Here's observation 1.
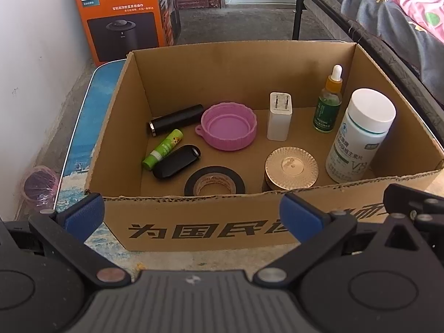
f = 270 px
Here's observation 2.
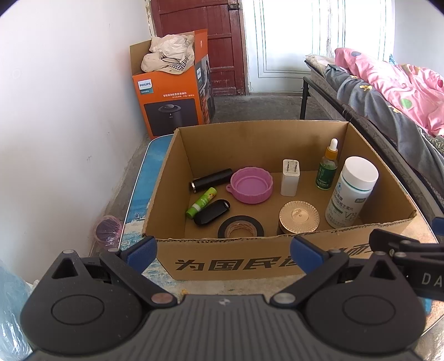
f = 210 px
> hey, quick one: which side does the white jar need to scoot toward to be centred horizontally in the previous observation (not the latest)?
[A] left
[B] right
A
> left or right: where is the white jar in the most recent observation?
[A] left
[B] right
B
